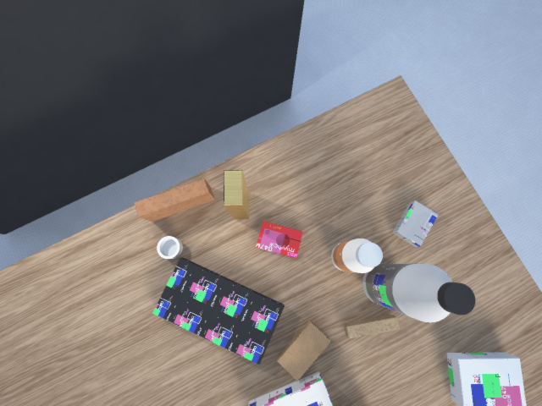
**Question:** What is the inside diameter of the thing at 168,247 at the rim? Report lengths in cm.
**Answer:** Roughly 2.8 cm.

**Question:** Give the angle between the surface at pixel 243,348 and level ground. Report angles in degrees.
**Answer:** Roughly 0°.

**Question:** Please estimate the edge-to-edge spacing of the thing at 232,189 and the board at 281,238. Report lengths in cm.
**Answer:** Roughly 2.4 cm.

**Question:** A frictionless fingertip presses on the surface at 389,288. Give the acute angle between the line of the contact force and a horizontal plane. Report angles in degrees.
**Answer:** Roughly 0°.

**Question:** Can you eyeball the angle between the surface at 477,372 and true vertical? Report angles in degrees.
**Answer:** Roughly 90°.

